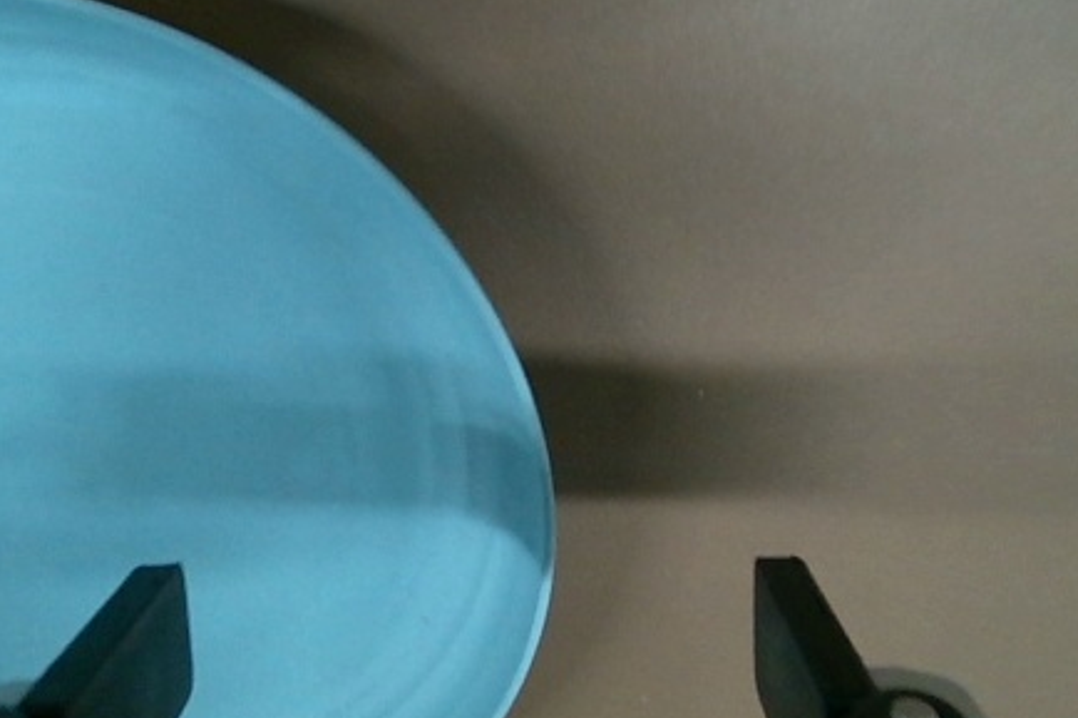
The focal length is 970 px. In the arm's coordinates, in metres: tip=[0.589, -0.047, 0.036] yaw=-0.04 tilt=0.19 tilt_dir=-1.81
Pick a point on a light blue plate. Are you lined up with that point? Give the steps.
Light blue plate: at (110, 368)
Going straight down, the gripper lands at: (486, 486)
Offset right in the image ≈ -0.076 m
Offset up in the image ≈ 0.022 m
Image right, in the arm's axes = (cos(yaw), sin(yaw)) = (cos(-0.04), sin(-0.04)) = (0.999, -0.040)
Image up, in the arm's axes = (-sin(yaw), cos(yaw)) = (0.040, 0.999)
Move = offset right × image right + offset up × image up = -0.076 × (0.999, -0.040) + 0.022 × (0.040, 0.999) = (-0.075, 0.025) m
Goal = tip + move = (0.589, -0.047) + (-0.075, 0.025) = (0.514, -0.022) m
Distance to move = √((-0.075)² + 0.025²) = 0.079 m
Lined up (within 0.02 m)? 0.079 ≥ 0.02, so no
